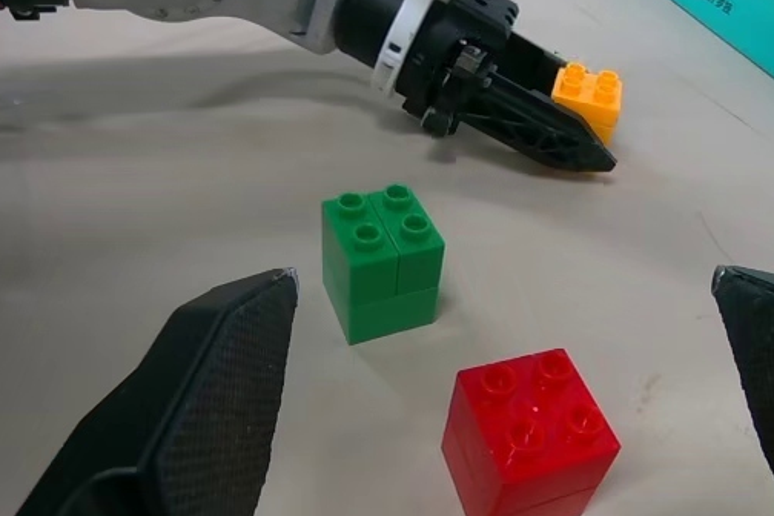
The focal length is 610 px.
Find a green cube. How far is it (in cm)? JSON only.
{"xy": [380, 260], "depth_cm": 17.7}
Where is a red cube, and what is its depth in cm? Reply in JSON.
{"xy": [532, 441], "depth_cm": 13.7}
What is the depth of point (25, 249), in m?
0.20
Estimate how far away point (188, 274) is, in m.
0.20
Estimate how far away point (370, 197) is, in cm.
19.4
